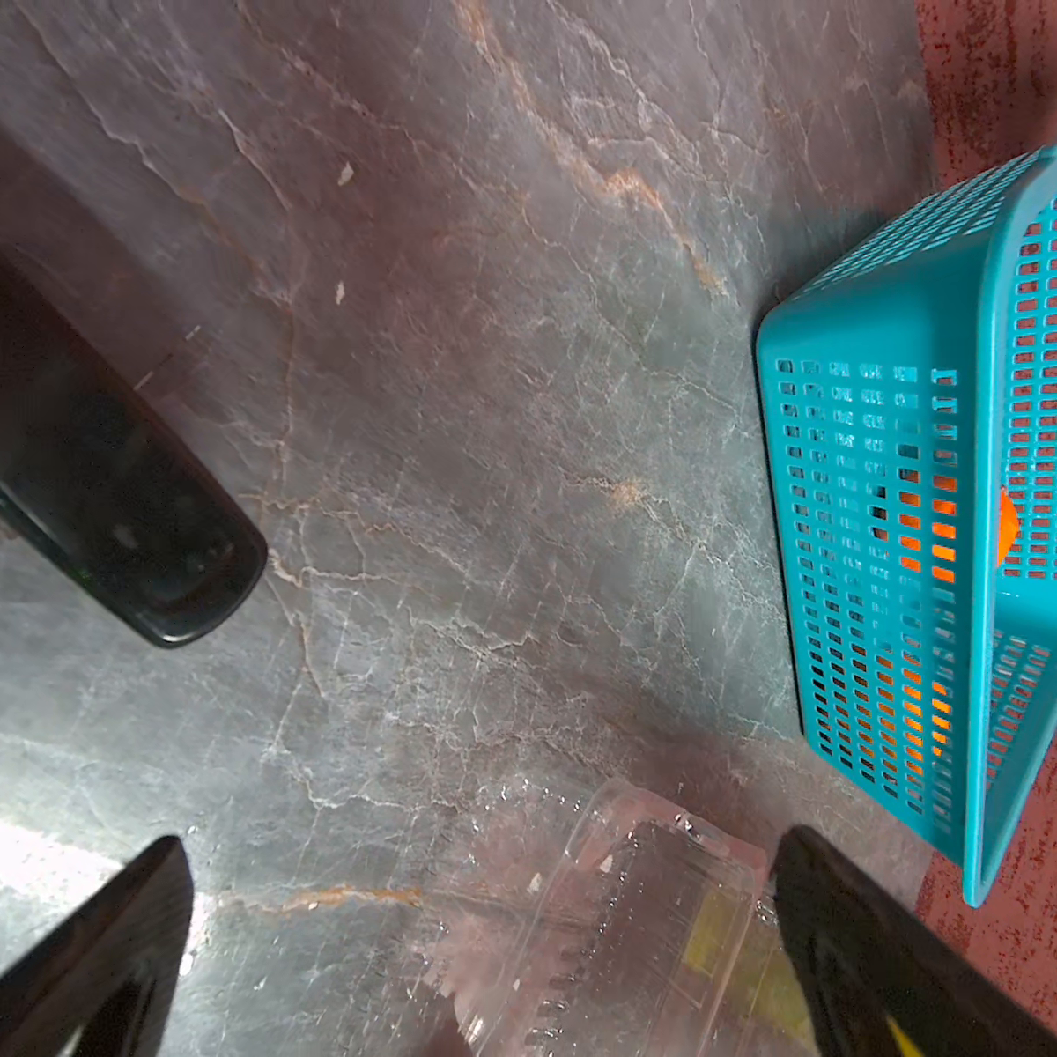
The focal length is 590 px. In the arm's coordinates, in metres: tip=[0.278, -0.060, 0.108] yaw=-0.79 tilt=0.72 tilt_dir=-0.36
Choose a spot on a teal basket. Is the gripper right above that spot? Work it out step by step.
Teal basket: pixel (946, 358)
Where the gripper would land: (272, 659)
Gap right in the image ≈ 0.219 m
Gap up in the image ≈ 0.082 m
Image right, in the arm's axes = (cos(yaw), sin(yaw)) = (cos(-0.79), sin(-0.79)) = (0.704, -0.710)
Image up, in the arm's axes = (-sin(yaw), cos(yaw)) = (0.710, 0.704)
Move = gap right × image right + gap up × image up = 0.219 × (0.704, -0.710) + 0.082 × (0.710, 0.704) = (0.212, -0.098) m
New position = tip + move = (0.278, -0.060) + (0.212, -0.098) = (0.490, -0.158) m
Distance to move = √(0.212² + (-0.098)²) = 0.234 m
Lined up (within 0.02 m)? 0.234 ≥ 0.02, so no
